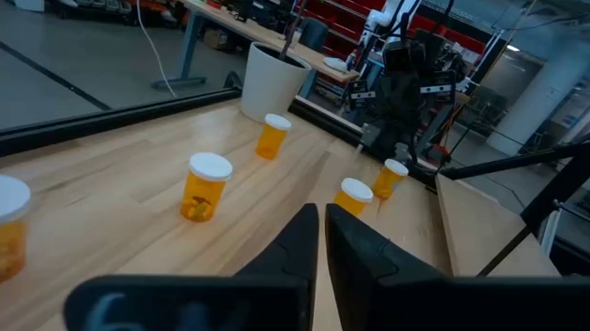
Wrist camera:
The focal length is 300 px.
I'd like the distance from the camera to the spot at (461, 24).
3744 mm

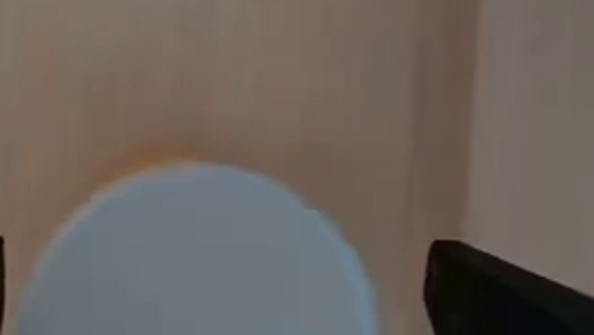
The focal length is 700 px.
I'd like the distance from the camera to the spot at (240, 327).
88 mm

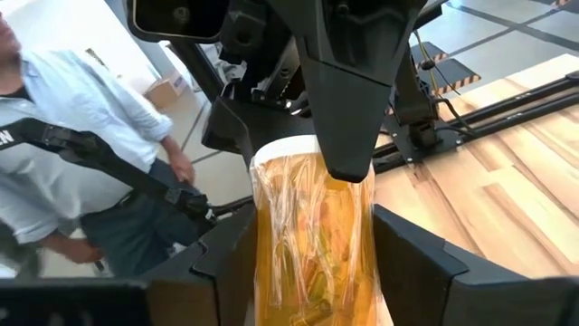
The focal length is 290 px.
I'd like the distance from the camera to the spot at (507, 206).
509 mm

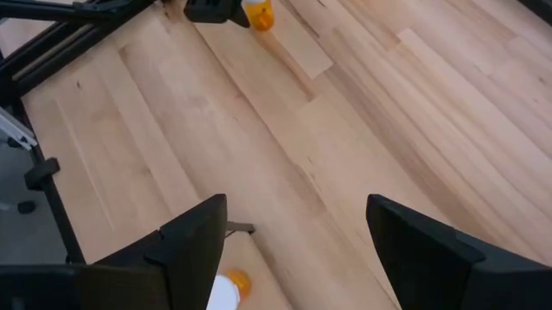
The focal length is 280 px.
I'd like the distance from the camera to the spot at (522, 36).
385 mm

